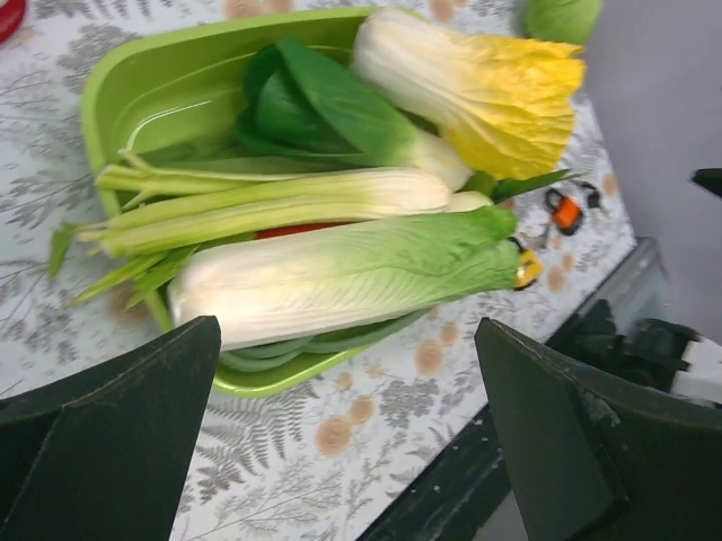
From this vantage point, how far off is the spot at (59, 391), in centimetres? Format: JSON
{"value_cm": 8}
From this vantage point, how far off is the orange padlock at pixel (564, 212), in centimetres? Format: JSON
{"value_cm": 64}
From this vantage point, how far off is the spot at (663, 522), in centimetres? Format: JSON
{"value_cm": 7}
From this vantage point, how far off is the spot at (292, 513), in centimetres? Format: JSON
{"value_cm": 43}
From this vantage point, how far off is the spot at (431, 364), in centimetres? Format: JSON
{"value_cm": 53}
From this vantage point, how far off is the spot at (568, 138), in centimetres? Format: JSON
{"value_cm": 37}
